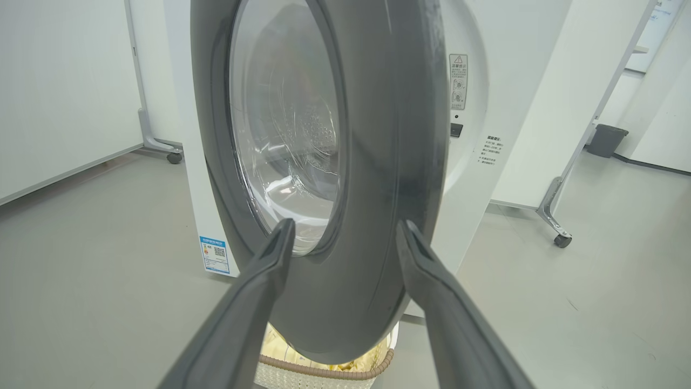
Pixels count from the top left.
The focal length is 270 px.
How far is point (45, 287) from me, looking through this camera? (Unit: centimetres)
Around 60.1 cm
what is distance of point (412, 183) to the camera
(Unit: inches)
Around 4.7 in
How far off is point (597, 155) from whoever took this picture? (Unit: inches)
Around 105.4 in
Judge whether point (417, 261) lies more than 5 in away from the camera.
No
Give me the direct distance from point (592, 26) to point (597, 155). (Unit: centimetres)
Around 260.3 cm
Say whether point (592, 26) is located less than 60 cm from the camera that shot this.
No
